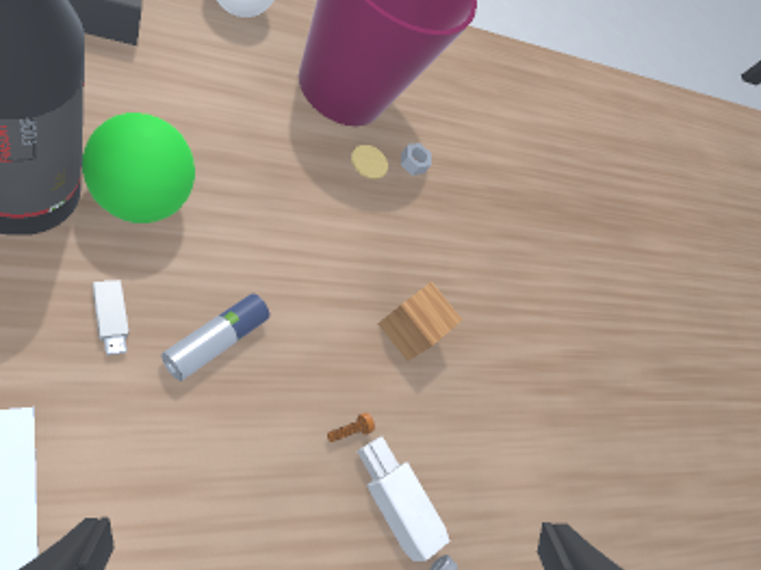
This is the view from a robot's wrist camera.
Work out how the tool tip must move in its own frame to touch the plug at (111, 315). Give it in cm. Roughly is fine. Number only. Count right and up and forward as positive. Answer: (-9, 1, 11)
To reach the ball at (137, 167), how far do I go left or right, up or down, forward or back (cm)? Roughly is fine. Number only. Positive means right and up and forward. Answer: (-8, 7, 12)
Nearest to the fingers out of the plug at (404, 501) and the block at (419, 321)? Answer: plug
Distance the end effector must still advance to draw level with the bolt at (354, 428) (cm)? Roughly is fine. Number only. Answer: 11
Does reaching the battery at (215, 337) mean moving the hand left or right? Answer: left
